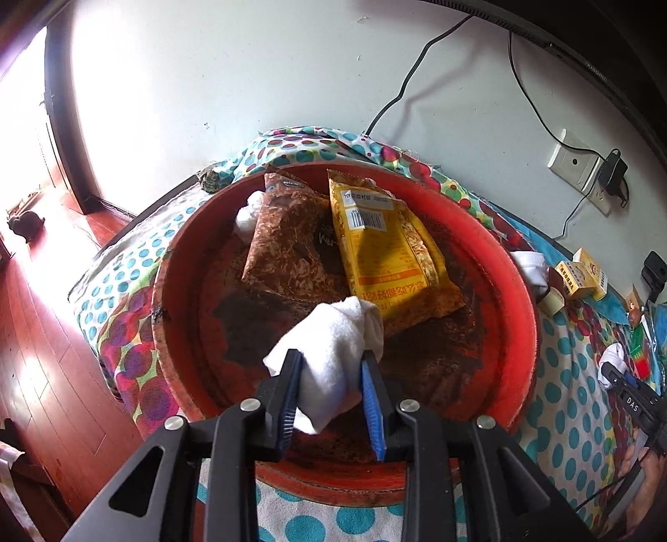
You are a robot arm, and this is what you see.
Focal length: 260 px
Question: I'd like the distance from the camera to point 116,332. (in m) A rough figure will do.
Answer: 0.16 metres

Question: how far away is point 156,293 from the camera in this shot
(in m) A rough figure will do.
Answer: 0.15 metres

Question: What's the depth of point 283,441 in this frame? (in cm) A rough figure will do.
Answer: 7 centimetres

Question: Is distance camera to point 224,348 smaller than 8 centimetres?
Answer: nope

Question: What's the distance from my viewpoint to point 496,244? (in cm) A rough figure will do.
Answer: 23 centimetres

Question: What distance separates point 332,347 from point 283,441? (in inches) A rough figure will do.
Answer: 2 inches

